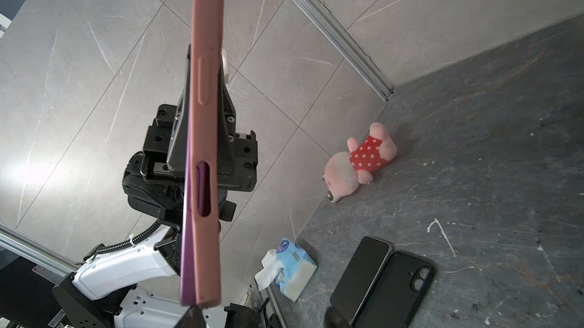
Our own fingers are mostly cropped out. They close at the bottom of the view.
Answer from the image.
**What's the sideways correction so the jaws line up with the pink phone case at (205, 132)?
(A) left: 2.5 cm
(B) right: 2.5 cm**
A

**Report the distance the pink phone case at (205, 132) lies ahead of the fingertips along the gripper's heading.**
2.6 cm

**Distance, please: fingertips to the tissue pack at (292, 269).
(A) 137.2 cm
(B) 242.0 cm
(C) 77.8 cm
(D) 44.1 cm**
D

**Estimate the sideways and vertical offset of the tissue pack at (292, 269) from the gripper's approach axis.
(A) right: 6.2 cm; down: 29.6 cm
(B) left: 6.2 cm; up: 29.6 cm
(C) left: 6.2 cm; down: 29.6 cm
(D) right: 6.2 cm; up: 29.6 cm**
A

